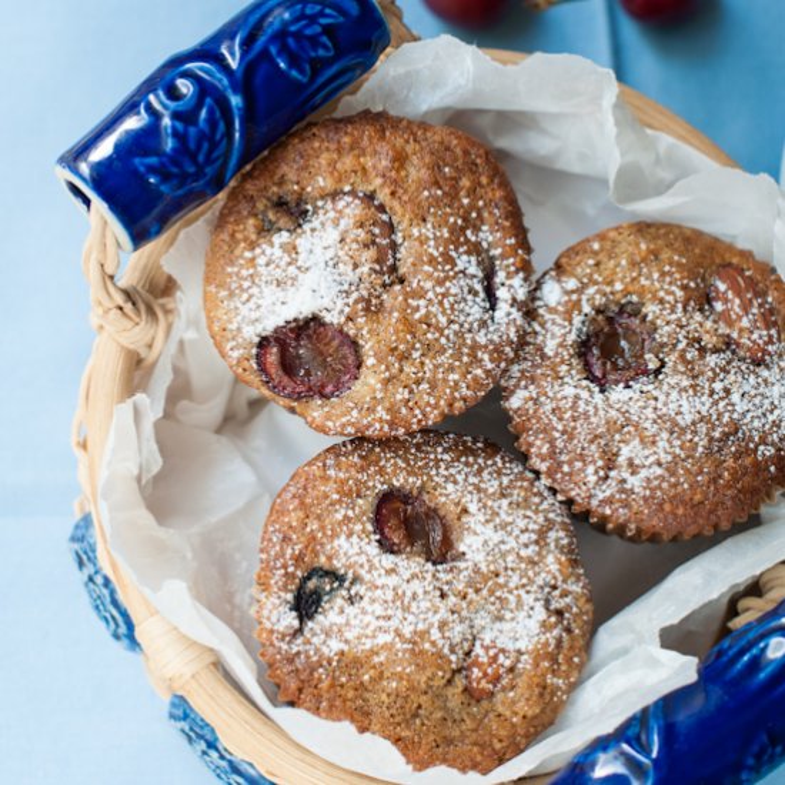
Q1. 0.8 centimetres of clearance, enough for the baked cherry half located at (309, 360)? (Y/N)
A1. N

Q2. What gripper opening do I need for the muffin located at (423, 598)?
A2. 7.0 centimetres

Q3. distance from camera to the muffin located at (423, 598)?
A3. 33.5 centimetres

